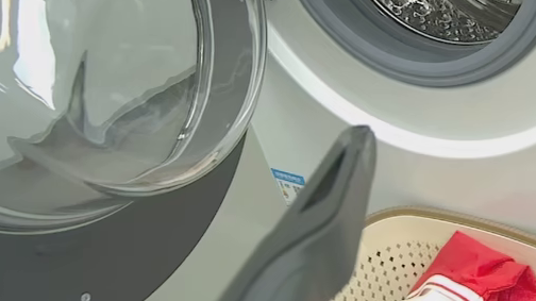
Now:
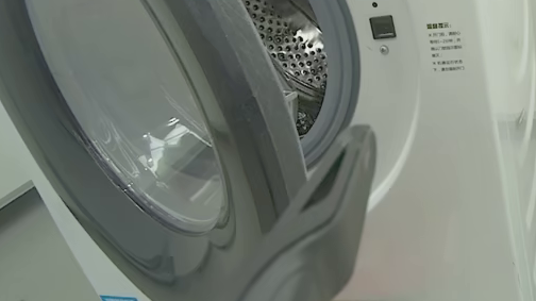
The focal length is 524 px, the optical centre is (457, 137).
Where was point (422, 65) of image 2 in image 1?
out of view
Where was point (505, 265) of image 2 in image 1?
out of view
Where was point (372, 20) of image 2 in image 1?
out of view
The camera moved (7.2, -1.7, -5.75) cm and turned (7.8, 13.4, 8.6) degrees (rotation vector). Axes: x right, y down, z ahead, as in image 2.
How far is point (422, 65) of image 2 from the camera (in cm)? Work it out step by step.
In image 1: out of view, so can't triangulate
Estimated depth ≈ 49.4 cm
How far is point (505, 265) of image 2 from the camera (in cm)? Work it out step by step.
In image 1: out of view, so can't triangulate
Estimated depth ≈ 58.7 cm
